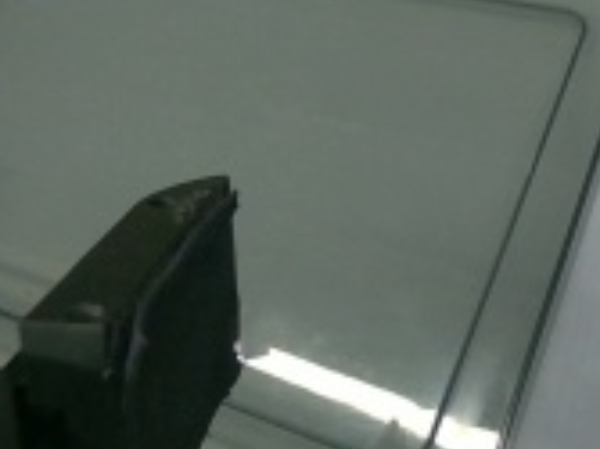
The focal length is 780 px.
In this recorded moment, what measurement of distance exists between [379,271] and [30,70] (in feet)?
0.391

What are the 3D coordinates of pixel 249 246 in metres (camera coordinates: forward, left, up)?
(0.180, 0.010, -0.005)

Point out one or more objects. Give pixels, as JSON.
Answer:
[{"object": "lid", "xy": [202, 163]}]

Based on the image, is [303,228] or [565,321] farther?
[303,228]

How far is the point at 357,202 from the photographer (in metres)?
0.176

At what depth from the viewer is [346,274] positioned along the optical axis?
0.168 metres

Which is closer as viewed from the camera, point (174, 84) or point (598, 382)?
point (598, 382)

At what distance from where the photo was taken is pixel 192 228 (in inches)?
3.44

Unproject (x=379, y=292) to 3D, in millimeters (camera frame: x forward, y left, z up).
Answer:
(164, -17, -14)

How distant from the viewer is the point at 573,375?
5.78 inches

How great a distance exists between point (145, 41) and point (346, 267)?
0.091 metres

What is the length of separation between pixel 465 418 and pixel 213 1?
12.8 centimetres

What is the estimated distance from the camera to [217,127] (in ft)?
0.648

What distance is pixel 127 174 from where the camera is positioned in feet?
0.657

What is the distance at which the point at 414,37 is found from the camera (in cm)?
18.5

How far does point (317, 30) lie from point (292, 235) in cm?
5.5

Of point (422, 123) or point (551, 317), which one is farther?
point (422, 123)

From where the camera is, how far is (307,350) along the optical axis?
0.165 meters
